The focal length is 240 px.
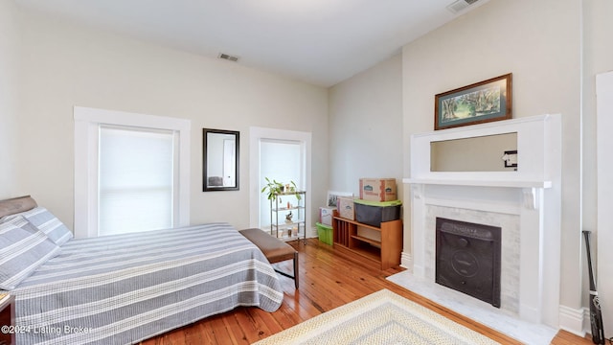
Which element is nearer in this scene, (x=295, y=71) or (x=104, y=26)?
(x=104, y=26)

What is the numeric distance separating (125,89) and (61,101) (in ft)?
1.92

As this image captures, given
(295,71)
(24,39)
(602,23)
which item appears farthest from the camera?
(295,71)

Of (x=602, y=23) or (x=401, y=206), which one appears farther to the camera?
(x=401, y=206)

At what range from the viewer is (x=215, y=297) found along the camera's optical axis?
1976 mm

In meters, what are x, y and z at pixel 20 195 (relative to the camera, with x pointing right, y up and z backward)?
(-2.82, -0.22, -2.33)

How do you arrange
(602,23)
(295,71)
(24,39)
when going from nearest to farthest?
(602,23)
(24,39)
(295,71)

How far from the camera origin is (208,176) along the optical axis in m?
3.29

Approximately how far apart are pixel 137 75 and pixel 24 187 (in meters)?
1.61

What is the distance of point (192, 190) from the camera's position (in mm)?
3178

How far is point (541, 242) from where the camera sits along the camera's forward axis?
6.07 feet

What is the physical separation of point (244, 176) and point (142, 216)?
1.37 meters

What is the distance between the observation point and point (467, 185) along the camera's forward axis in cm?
221

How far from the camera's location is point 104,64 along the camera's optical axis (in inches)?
106

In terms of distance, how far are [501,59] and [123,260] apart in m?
3.64

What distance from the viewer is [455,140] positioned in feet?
7.79

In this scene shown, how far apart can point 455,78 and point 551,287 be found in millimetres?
1996

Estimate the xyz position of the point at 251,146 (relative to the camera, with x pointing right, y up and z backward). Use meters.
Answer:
(-0.84, 0.40, -3.60)

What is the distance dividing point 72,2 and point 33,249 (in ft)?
7.19

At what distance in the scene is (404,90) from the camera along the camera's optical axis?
293 centimetres

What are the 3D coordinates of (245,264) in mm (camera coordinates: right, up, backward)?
(-547, -823, -2125)

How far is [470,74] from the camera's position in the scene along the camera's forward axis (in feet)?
7.66

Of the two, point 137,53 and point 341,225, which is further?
point 341,225
